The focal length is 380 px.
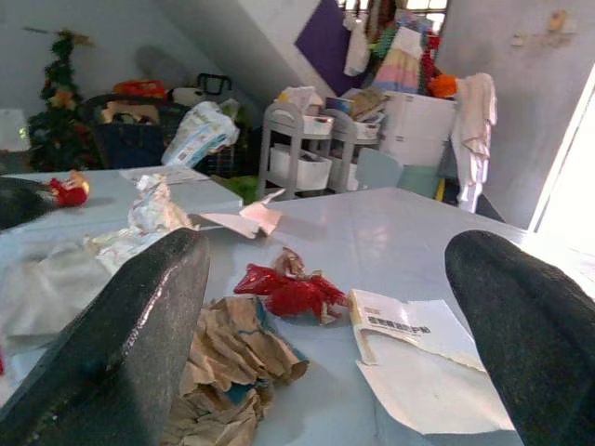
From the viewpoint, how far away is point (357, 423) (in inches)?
8.84

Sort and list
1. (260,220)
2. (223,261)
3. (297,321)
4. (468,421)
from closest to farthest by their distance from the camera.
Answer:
1. (468,421)
2. (297,321)
3. (223,261)
4. (260,220)

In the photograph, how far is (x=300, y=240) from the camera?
1.597 feet

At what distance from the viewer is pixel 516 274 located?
75 millimetres

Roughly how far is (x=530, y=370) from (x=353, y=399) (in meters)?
0.194

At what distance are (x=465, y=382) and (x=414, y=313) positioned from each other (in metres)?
0.089

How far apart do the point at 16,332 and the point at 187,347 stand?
0.217m

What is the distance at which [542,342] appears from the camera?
6.6 cm

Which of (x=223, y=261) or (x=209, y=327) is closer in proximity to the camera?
(x=209, y=327)

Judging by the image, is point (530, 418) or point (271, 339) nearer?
point (530, 418)

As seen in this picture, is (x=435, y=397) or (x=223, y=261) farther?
(x=223, y=261)

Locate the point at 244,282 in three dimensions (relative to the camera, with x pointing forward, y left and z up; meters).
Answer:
(0.328, 0.043, -0.055)

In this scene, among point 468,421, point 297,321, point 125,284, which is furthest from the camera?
point 297,321

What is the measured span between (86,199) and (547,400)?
4.209 feet

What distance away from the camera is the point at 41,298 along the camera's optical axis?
252 millimetres

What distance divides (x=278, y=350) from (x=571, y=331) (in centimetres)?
20.9

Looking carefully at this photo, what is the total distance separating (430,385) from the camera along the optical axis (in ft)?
0.831

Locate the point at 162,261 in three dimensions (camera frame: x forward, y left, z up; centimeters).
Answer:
(7.5, 2.6, -0.9)

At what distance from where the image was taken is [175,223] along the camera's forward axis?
1.170 feet

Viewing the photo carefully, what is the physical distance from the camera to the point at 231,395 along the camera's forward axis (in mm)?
208

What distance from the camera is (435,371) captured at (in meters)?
0.271

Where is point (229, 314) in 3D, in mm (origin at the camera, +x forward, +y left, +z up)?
(282, 48, -71)

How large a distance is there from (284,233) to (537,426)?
435 mm
